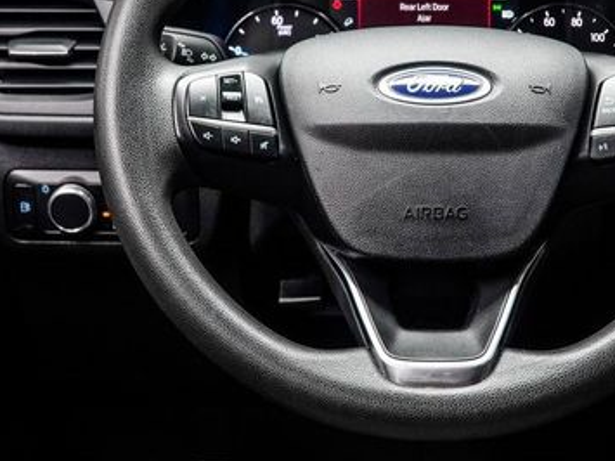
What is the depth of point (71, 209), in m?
0.790
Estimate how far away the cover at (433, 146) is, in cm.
67.2
